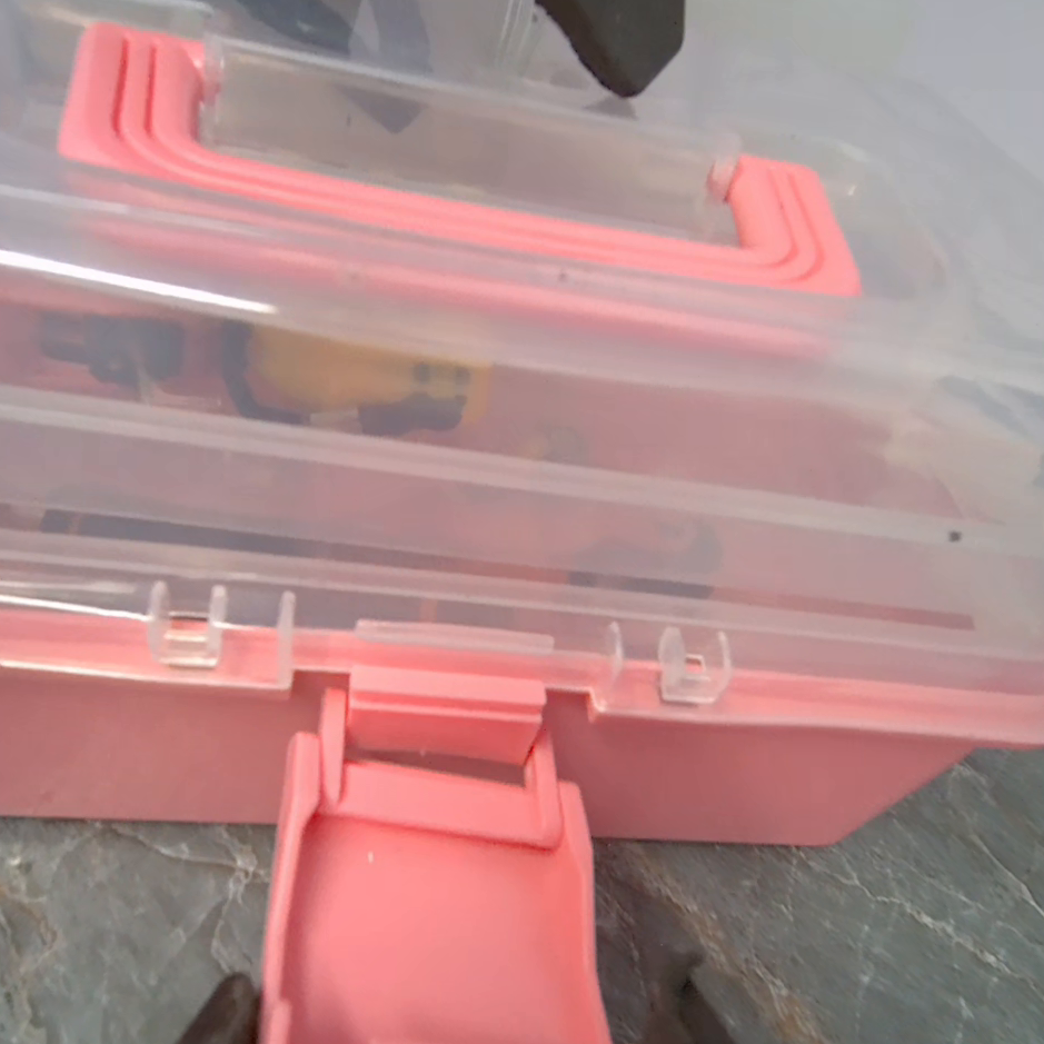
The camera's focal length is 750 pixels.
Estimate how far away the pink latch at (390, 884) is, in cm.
10.3
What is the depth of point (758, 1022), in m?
0.17
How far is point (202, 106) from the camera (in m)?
0.11
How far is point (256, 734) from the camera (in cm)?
13.3
